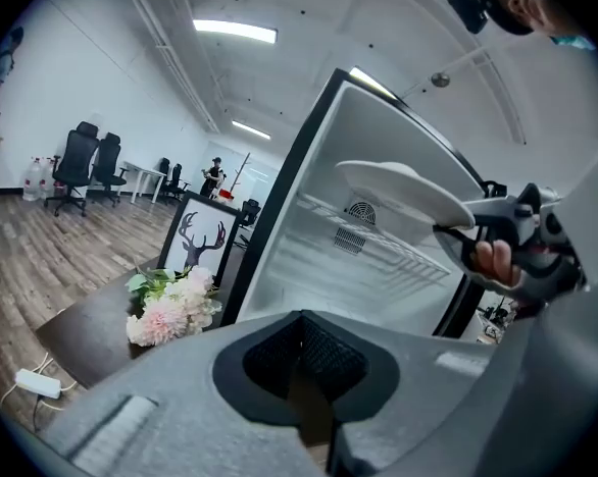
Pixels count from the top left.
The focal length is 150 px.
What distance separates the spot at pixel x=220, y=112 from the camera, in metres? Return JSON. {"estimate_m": 3.969}
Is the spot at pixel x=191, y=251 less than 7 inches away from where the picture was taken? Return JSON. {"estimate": false}
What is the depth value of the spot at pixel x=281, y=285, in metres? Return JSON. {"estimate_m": 0.378}
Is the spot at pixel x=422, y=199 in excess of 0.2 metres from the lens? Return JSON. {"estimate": false}
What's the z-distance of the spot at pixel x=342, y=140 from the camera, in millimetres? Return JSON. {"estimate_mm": 310}
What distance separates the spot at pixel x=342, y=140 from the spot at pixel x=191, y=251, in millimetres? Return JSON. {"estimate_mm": 432}
